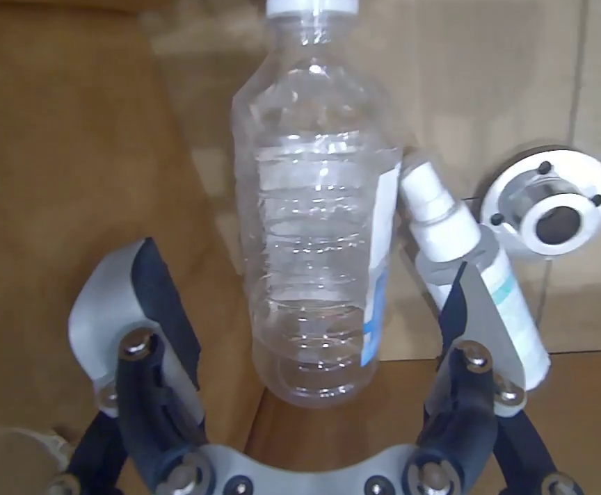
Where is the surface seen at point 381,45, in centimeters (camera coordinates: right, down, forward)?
(3.4, -8.4, 13.7)

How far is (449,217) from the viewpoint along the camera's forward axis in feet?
0.494

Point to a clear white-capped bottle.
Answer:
(312, 198)

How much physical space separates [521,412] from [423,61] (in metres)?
0.132

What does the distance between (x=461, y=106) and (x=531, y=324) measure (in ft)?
0.392

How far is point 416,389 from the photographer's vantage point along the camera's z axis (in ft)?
0.680

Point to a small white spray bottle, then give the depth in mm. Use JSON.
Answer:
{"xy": [508, 297], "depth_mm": 160}

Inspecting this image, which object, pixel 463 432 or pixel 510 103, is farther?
pixel 510 103

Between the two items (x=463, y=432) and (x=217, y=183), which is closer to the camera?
(x=463, y=432)

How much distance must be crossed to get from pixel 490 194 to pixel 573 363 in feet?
0.404

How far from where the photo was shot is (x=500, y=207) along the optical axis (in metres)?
0.152

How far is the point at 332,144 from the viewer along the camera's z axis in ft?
0.372

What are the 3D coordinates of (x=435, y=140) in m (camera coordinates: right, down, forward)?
(0.061, -0.048, 0.148)

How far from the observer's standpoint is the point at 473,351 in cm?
8.8

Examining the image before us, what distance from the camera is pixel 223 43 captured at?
158 millimetres

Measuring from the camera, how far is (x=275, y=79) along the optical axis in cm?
11.9

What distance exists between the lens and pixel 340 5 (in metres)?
0.115

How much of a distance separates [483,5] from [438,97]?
1.44 inches

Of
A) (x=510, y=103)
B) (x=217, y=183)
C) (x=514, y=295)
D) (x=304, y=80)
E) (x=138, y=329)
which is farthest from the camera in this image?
(x=217, y=183)

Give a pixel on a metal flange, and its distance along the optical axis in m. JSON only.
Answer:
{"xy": [551, 213], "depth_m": 0.139}
